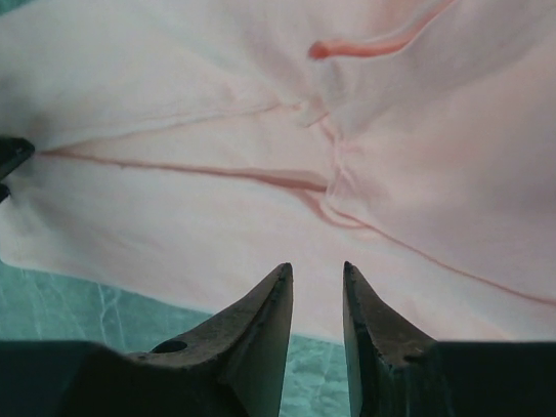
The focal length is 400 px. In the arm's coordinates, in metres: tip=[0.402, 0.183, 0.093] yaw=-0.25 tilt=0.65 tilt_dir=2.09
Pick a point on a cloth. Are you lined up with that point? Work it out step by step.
Cloth: at (441, 135)
Going straight down, the gripper lands at: (390, 205)
Gap right in the image ≈ 0.023 m
Gap up in the image ≈ 0.039 m
Image right, in the arm's axes = (cos(yaw), sin(yaw)) = (cos(-0.25), sin(-0.25)) = (0.969, -0.247)
Image up, in the arm's axes = (-sin(yaw), cos(yaw)) = (0.247, 0.969)
Move = gap right × image right + gap up × image up = 0.023 × (0.969, -0.247) + 0.039 × (0.247, 0.969) = (0.032, 0.032) m
New position = tip + move = (0.402, 0.183) + (0.032, 0.032) = (0.434, 0.215) m
Length of the move = √(0.032² + 0.032²) = 0.045 m
Lined up (within 0.02 m)? 0.045 ≥ 0.02, so no
